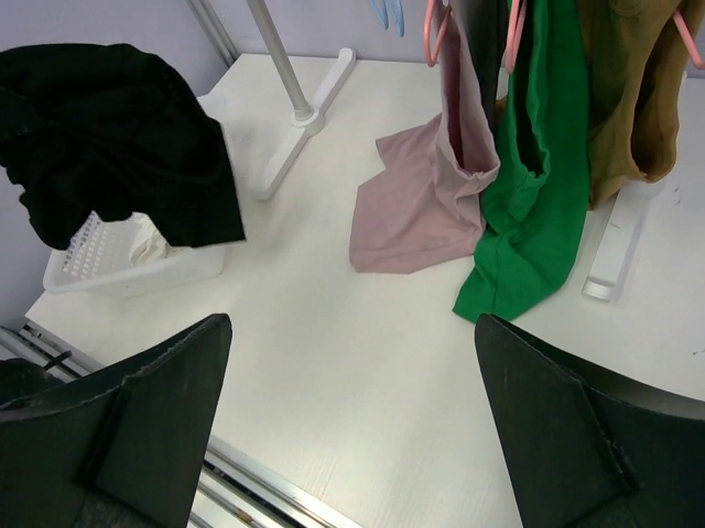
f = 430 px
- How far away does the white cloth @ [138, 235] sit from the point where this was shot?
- 73.3 centimetres
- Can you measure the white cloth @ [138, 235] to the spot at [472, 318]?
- 57.0 centimetres
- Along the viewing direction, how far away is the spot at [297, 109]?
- 73.6 centimetres
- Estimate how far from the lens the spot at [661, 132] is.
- 37.4 centimetres
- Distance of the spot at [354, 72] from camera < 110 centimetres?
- yes
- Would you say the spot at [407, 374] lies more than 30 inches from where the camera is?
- no
